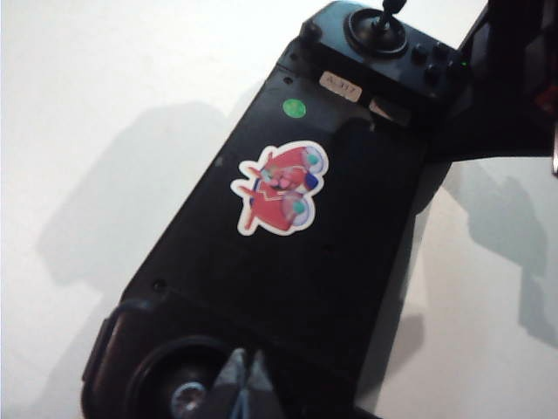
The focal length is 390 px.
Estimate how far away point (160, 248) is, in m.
0.127
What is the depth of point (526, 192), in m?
0.229
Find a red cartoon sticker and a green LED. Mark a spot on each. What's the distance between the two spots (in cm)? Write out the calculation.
Red cartoon sticker: pixel (283, 181), depth ≈ 15.0 cm
Green LED: pixel (293, 106), depth ≈ 16.9 cm
Offset across the image ≈ 3.3 cm
Depth offset = 16.9 - 15.0 = 1.9 cm
Total distance = √(offset across the image² + depth offset²) = √(3.3² + 1.9²) = 3.8 cm
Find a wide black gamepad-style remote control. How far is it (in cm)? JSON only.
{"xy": [272, 262], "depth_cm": 13.3}
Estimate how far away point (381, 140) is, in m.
0.170
